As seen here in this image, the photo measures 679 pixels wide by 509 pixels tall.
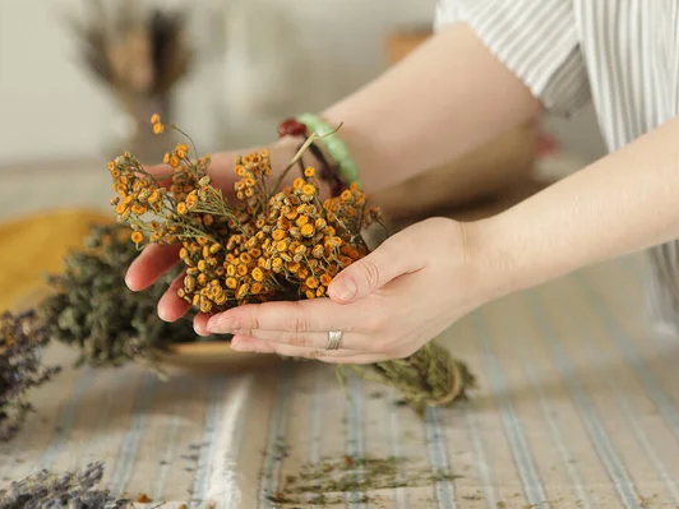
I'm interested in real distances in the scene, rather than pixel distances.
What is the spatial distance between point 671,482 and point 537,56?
0.47 m

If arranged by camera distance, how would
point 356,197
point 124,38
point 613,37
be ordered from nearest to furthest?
point 356,197
point 613,37
point 124,38

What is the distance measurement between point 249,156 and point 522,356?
47 cm

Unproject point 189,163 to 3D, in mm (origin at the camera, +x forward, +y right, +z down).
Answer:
(708, -133, -80)

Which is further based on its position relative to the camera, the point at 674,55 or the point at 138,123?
the point at 138,123

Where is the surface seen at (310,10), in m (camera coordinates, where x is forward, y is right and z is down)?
(2.09, -0.08, -0.64)

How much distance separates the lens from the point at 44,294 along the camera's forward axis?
3.49ft

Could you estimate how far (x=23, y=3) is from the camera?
207 cm

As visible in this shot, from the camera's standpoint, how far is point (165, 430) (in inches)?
33.2

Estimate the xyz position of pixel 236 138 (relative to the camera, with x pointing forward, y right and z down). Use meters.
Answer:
(1.98, -0.26, -0.29)

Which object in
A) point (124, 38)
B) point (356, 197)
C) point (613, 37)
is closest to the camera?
point (356, 197)

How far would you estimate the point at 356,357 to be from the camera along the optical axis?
74 centimetres

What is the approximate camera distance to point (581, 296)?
115 centimetres

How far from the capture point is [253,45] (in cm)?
195

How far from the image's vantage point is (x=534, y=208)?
2.36 feet

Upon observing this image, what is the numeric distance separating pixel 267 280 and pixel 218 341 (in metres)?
0.24

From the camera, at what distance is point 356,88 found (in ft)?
7.00

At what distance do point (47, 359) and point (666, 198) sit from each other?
749 mm

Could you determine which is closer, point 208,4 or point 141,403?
point 141,403

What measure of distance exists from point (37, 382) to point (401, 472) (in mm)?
397

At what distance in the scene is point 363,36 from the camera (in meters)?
2.10

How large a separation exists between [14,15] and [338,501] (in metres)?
1.82

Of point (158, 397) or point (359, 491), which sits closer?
point (359, 491)
